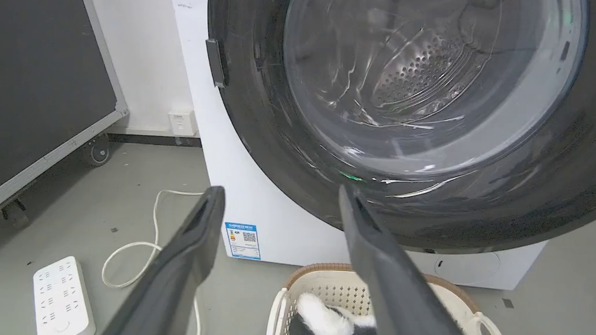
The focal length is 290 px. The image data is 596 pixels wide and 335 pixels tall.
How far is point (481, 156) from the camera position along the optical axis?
1.376 ft

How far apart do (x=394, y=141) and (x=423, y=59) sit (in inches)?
4.90

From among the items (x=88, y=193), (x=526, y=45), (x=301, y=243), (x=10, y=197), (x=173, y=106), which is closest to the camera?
(x=526, y=45)

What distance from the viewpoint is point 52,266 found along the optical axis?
2.129 feet

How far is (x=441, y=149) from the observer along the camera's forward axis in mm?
442

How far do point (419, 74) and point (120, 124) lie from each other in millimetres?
1196

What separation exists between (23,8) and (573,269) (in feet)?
4.957

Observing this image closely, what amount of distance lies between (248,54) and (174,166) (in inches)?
31.59

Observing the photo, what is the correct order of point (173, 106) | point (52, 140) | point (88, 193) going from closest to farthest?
point (52, 140) < point (88, 193) < point (173, 106)

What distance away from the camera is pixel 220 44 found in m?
0.366

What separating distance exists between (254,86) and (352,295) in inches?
15.18

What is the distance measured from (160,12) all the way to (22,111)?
501 mm

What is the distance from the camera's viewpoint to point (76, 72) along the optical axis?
0.896 meters

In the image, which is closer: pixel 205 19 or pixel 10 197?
pixel 205 19

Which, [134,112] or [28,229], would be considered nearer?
[28,229]

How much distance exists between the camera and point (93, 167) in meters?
1.080

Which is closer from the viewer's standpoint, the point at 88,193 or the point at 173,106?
the point at 88,193

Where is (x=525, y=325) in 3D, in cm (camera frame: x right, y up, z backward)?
(43.8, -30.4, -53.8)

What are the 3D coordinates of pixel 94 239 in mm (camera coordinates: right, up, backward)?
(-564, -200, -757)

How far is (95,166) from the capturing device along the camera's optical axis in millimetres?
1080

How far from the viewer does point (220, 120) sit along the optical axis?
458 mm

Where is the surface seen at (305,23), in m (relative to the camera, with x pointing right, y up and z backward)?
(0.010, 0.193, -0.389)

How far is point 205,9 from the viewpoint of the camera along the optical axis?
37.3cm
